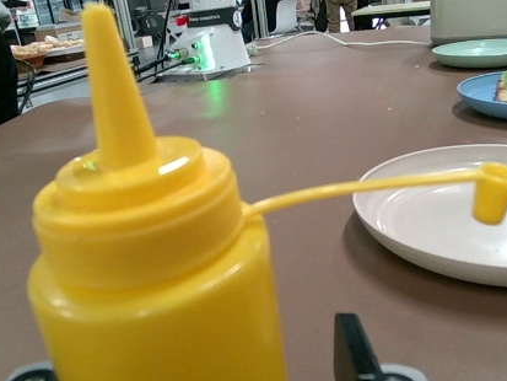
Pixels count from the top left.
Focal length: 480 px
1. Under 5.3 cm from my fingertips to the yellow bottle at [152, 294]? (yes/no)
No.
